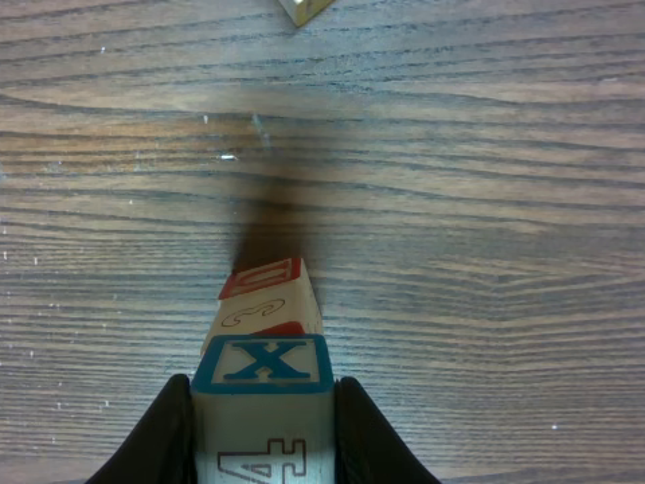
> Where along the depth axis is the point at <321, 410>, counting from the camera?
3.1 in.
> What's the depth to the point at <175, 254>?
6.7 in.
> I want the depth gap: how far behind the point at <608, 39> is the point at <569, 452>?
1.6 in.
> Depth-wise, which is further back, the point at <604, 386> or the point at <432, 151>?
The point at <604, 386>.
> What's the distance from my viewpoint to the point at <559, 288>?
7.2 in.
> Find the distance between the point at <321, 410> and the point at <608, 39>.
6.5 in.
